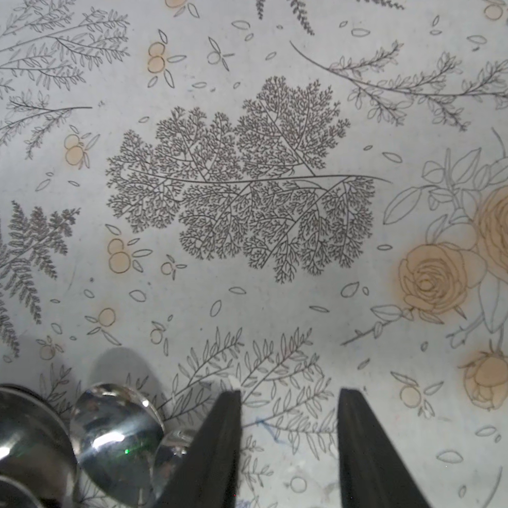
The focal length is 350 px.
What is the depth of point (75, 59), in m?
0.186
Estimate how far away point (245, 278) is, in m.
0.153
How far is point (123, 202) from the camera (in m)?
0.169
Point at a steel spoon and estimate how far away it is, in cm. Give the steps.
Location: (116, 425)
Endpoints: (70, 433), (155, 453)
Span in pixels = sqrt((155 - 70)**2 + (453 - 433)**2) = 87 px
Physical span ~ 3.4 cm
Depth = focal length * physical span / span in pixels = 350 * 3.4 / 87 = 13.7 cm
